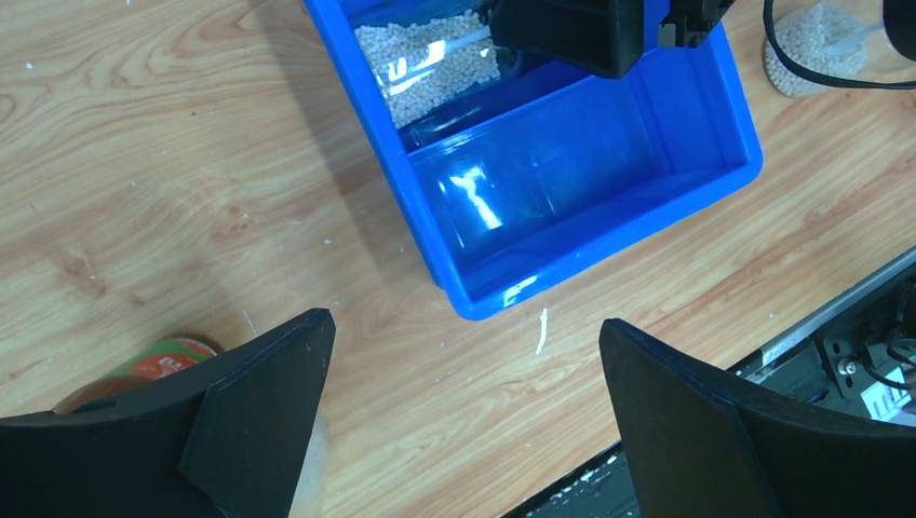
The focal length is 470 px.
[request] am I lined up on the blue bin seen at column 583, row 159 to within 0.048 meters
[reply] No.
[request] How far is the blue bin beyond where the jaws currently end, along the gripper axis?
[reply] 0.187 meters.
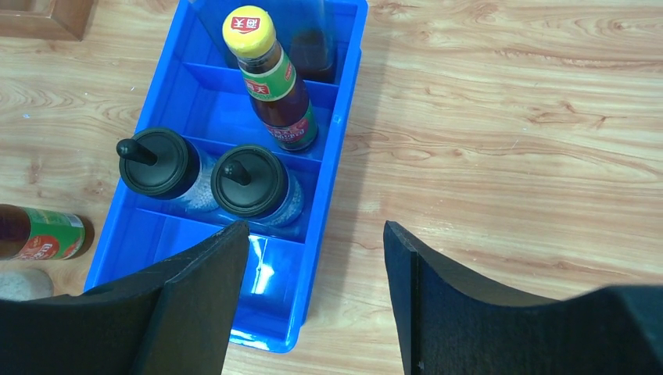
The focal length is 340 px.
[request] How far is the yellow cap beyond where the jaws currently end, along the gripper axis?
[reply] 0.130 meters.
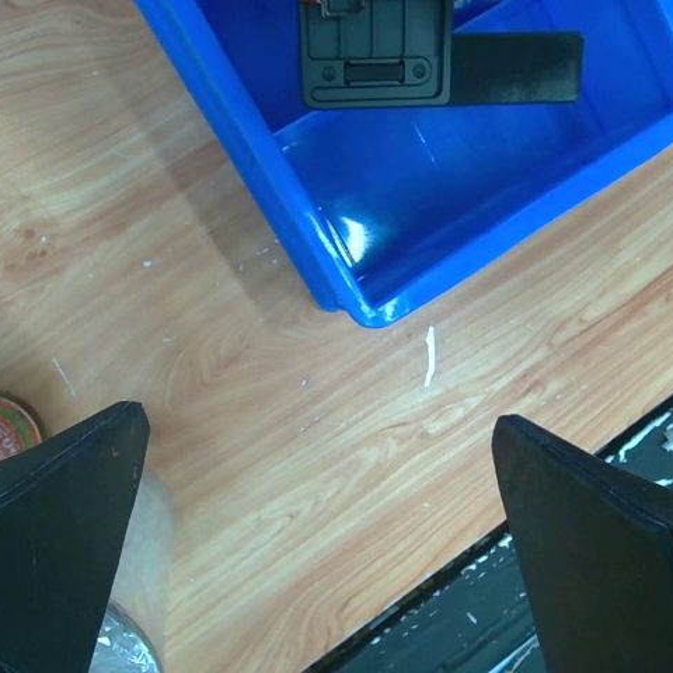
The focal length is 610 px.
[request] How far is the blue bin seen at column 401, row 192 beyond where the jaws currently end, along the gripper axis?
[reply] 0.192 meters.
